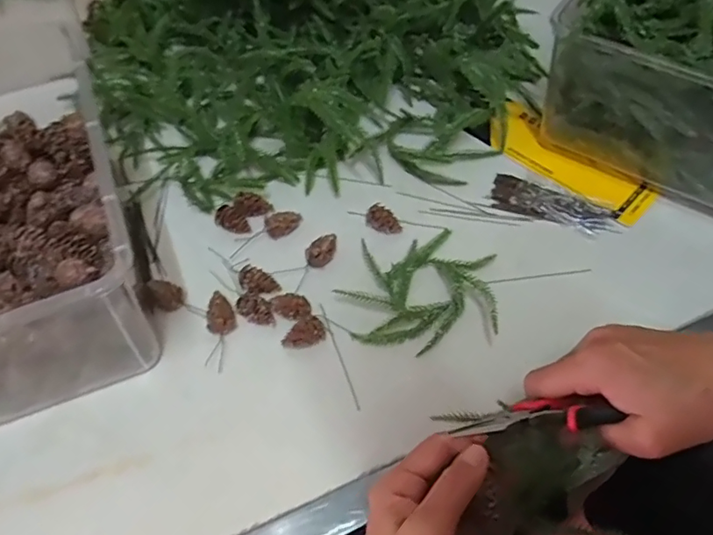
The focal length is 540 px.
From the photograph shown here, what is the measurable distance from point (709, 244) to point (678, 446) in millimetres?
294

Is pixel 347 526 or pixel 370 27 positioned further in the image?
pixel 370 27

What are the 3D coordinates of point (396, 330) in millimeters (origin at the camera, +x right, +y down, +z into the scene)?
(33, 52, 440)

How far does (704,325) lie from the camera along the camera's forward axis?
1.548 ft

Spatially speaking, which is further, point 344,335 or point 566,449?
point 344,335

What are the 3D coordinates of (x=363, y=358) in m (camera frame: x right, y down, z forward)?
(0.006, 0.074, 0.438)

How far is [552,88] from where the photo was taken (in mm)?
519

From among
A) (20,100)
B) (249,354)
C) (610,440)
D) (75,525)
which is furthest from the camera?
(20,100)

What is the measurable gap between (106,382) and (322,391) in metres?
0.17

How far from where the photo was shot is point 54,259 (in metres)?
0.41

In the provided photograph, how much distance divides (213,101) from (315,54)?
0.12 meters

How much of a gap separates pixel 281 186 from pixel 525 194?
0.802ft

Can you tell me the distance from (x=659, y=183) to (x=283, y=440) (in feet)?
1.41

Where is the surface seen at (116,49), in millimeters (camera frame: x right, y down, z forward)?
(-284, -258, 642)

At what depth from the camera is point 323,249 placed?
47.6 cm

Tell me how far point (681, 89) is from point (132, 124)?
1.737 ft

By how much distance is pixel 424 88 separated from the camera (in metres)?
0.61

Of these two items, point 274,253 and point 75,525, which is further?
point 274,253

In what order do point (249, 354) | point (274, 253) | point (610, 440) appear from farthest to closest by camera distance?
point (274, 253), point (249, 354), point (610, 440)

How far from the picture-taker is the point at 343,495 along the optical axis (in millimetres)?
381

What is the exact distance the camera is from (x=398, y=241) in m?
0.51

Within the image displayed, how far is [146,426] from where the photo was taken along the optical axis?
41.3 centimetres

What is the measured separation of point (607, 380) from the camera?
1.015 ft
